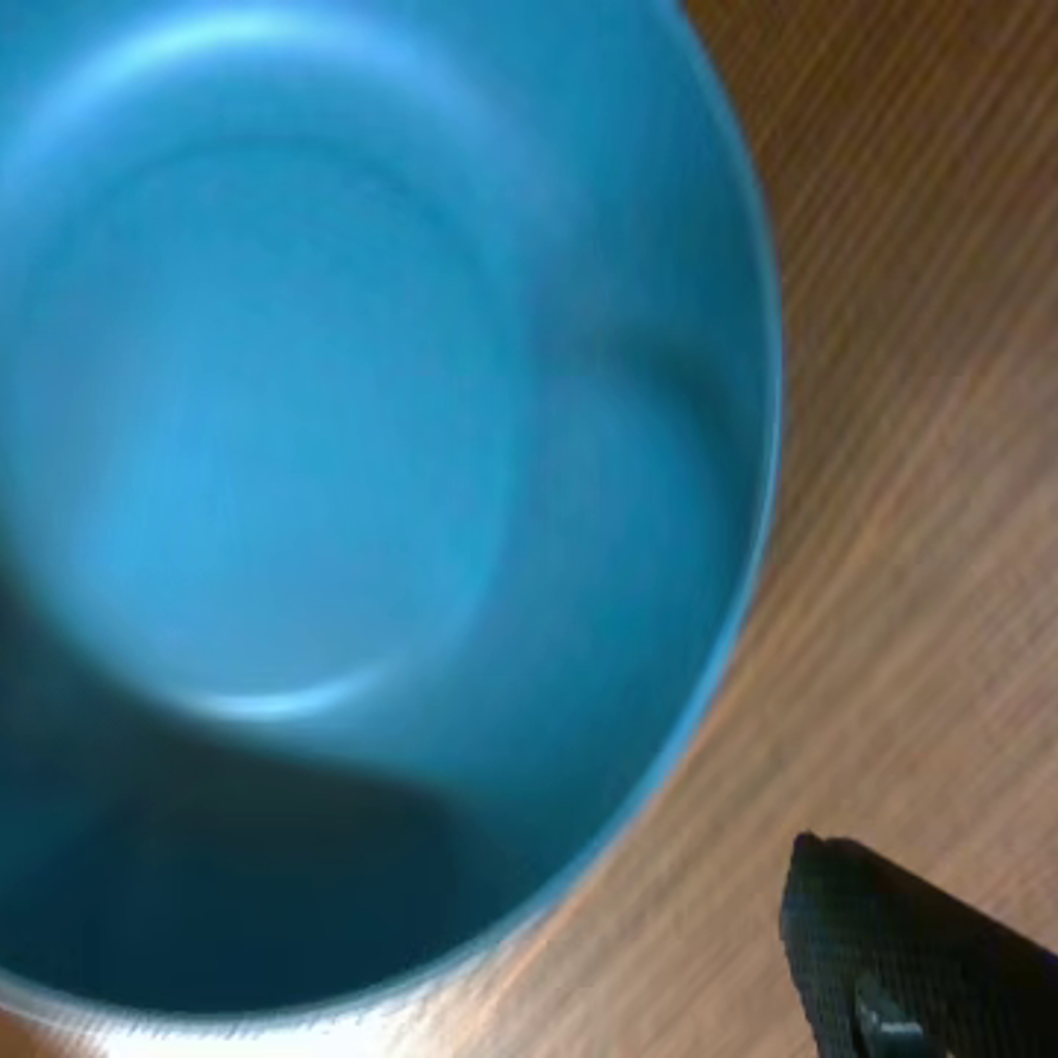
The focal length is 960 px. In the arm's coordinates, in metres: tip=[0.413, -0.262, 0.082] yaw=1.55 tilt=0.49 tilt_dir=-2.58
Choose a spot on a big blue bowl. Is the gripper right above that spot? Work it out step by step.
Big blue bowl: pixel (218, 377)
Going straight down, the gripper lands at: (524, 710)
Offset right in the image ≈ -0.065 m
Offset up in the image ≈ 0.063 m
Image right, in the arm's axes = (cos(yaw), sin(yaw)) = (cos(1.55), sin(1.55)) = (0.021, 1.000)
Image up, in the arm's axes = (-sin(yaw), cos(yaw)) = (-1.000, 0.021)
Move = offset right × image right + offset up × image up = -0.065 × (0.021, 1.000) + 0.063 × (-1.000, 0.021) = (-0.064, -0.064) m
Target = tip + move = (0.413, -0.262) + (-0.064, -0.064) = (0.349, -0.326) m
Length of the move = √((-0.064)² + (-0.064)²) = 0.091 m
Lined up (within 0.02 m)? 0.091 ≥ 0.02, so no
